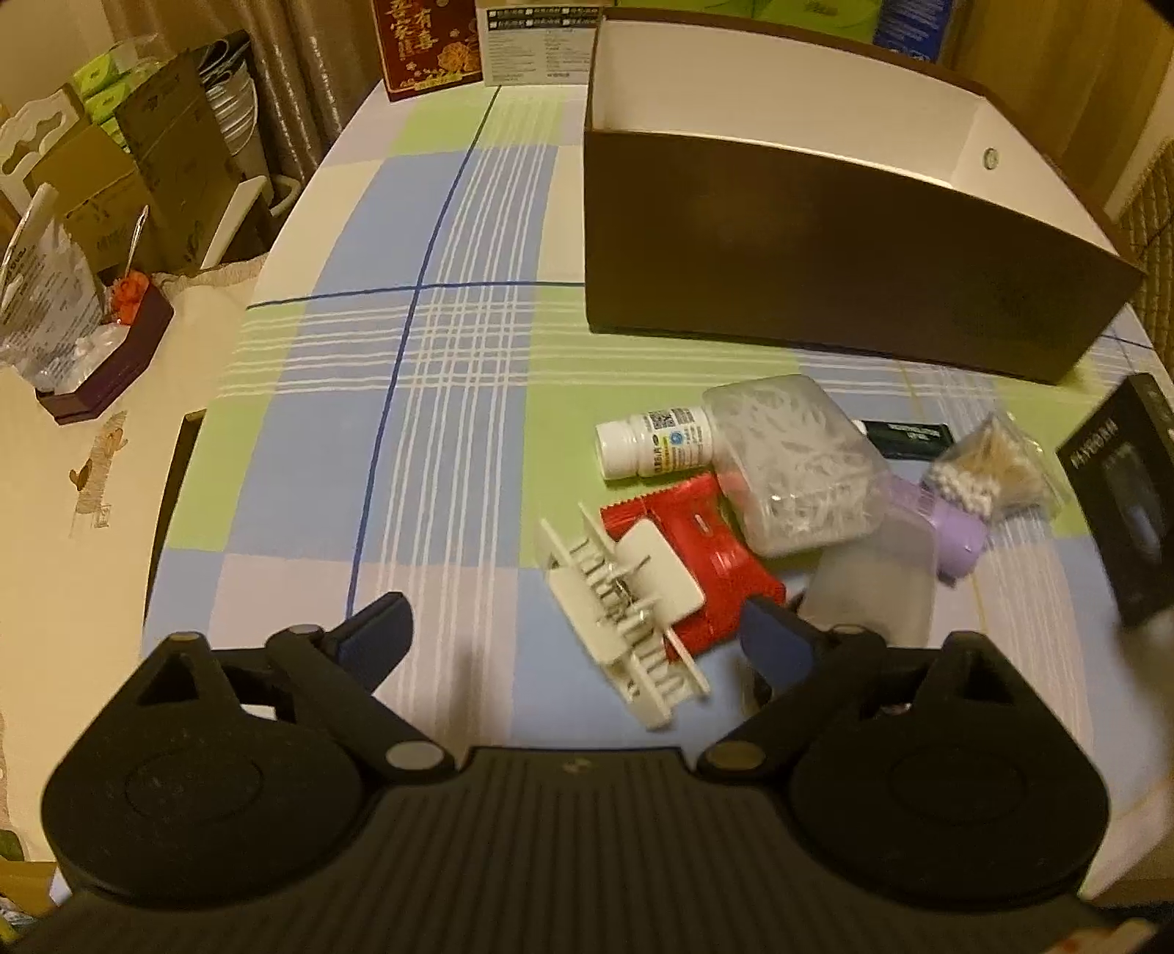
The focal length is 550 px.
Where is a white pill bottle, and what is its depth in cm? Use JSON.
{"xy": [651, 443], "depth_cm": 22.3}
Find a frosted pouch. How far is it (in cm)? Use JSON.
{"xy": [872, 593], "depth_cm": 17.1}
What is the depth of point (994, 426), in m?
0.237
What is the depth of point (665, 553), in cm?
17.7
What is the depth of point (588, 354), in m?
0.282
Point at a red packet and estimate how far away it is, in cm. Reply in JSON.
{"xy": [698, 543], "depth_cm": 19.6}
